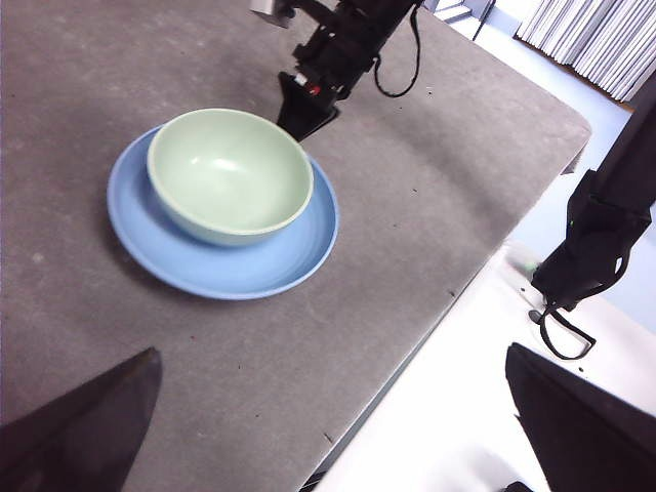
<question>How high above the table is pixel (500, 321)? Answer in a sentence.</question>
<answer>It's 0.0 centimeters up.</answer>
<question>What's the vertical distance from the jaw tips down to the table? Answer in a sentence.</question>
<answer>I'd estimate 26.7 centimeters.</answer>
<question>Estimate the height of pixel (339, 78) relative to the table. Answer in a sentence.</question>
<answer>It's 13.0 centimeters up.</answer>
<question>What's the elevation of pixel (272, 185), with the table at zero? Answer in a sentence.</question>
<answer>It's 4.5 centimeters up.</answer>
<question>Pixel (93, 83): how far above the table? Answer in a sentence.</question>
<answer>Its height is 0.0 centimeters.</answer>
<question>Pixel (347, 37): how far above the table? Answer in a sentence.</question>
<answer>It's 16.7 centimeters up.</answer>
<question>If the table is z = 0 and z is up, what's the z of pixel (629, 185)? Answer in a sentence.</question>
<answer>Its height is 16.1 centimeters.</answer>
